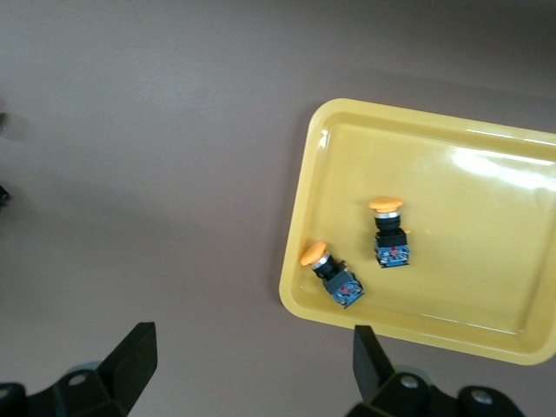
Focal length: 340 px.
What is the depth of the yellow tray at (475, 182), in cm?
39.4
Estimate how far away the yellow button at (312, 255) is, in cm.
39.5
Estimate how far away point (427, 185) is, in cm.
40.0
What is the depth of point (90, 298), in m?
0.475
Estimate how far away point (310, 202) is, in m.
0.407
